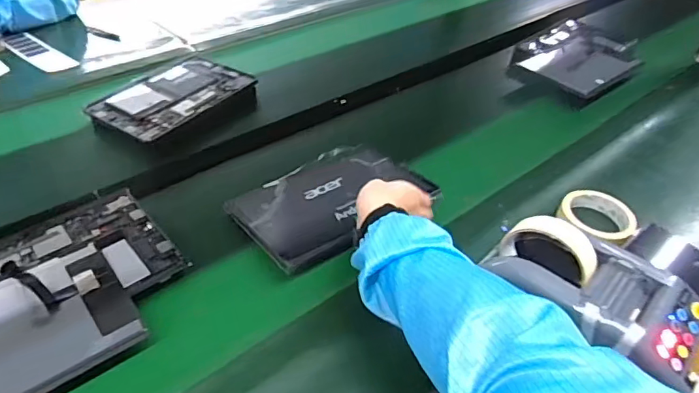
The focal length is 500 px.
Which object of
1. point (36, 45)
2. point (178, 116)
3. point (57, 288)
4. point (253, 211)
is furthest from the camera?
point (36, 45)

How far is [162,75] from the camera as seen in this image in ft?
2.96

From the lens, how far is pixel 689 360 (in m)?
0.42

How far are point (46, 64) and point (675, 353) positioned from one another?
106.9 cm

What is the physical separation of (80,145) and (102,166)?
46mm

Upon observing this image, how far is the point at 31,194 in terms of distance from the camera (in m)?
0.77

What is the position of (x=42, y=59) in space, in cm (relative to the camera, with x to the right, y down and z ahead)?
(-59.3, -26.4, 95.4)

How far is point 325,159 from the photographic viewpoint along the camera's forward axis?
0.76 meters

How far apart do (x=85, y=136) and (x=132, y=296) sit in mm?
398

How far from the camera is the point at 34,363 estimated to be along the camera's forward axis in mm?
476

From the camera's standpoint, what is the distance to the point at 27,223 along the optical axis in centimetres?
62.0

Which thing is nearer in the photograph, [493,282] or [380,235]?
[493,282]

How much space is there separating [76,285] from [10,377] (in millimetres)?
106

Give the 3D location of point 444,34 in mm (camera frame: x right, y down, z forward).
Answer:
(291, -496, 1554)

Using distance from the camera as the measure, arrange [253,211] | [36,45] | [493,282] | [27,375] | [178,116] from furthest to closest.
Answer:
1. [36,45]
2. [178,116]
3. [253,211]
4. [27,375]
5. [493,282]

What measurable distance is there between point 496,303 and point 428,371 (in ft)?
0.29

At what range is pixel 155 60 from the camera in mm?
945

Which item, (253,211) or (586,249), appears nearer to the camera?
(586,249)

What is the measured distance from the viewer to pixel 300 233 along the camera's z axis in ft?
2.06

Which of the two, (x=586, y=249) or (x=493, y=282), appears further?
(x=586, y=249)

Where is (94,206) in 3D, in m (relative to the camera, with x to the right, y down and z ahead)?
(-0.331, 0.013, 0.639)

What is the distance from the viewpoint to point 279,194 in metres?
0.70

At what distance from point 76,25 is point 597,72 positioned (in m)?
1.15
